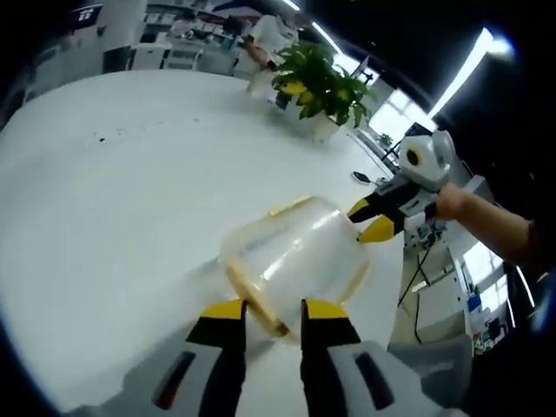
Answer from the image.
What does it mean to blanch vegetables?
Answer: Boil briefly, then cool in ice water
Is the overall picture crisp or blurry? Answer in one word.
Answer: Blurry
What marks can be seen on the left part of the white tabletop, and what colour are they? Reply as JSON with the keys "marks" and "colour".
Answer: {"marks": "small specks", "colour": "dark"}
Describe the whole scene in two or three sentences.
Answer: A wide-angle view looks across a white table in a bright indoor workspace, where two grippers with yellow-tipped fingers are at a translucent container with yellowish parts along its edges. A leafy plant in a white pot stands toward the far side of the table. An arm reaches in from the right by one of the grippers, and people and desks can be seen in the background.
Estimate how far from the lens the potted green plant located at (x=323, y=87) is.
Answer: 43.4 cm.
